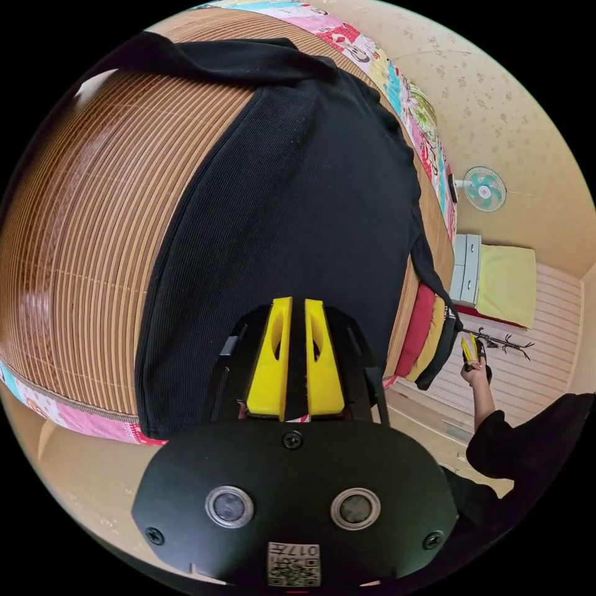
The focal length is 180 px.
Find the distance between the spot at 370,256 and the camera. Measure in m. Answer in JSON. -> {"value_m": 0.299}
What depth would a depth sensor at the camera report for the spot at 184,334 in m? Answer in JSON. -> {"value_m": 0.144}
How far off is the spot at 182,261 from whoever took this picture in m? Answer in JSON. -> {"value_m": 0.127}
